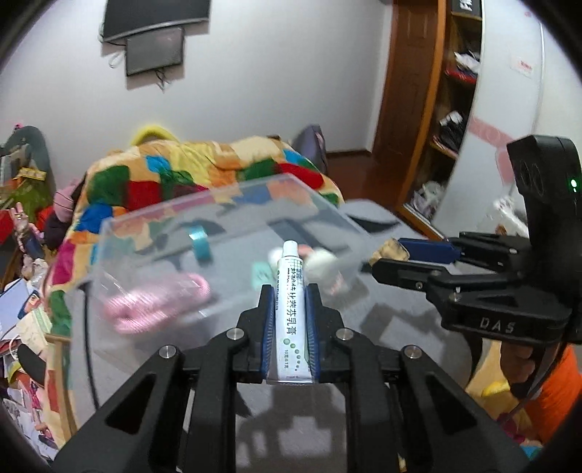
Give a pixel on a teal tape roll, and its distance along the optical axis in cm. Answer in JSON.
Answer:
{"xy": [200, 243], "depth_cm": 24.2}

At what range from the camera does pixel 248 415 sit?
0.135 metres

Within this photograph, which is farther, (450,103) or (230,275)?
(450,103)

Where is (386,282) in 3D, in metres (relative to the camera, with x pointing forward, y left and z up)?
(0.146, -0.068, -0.033)

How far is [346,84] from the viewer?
68.03 inches

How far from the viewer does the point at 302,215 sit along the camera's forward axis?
30.3 centimetres

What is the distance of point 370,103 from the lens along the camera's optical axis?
2.002 metres

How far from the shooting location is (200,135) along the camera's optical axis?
1454 mm

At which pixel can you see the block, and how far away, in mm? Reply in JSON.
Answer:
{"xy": [391, 250], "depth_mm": 162}

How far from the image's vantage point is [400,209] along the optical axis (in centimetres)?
148.1

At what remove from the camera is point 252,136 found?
1674mm

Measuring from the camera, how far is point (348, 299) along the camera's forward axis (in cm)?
23.6

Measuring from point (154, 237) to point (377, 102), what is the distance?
2.519 metres

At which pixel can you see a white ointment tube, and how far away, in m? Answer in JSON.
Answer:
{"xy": [290, 309], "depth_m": 0.108}

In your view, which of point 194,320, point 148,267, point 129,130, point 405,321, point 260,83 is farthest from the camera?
point 260,83

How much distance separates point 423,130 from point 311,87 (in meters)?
1.032

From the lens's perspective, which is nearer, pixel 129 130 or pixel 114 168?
pixel 114 168

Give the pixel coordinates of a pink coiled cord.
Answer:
(156,302)

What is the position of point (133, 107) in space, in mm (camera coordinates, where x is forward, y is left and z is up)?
(1036, 1060, 862)

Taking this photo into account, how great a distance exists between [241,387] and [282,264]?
4.74 inches

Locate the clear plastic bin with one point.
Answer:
(120,233)

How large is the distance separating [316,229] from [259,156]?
59.8 cm
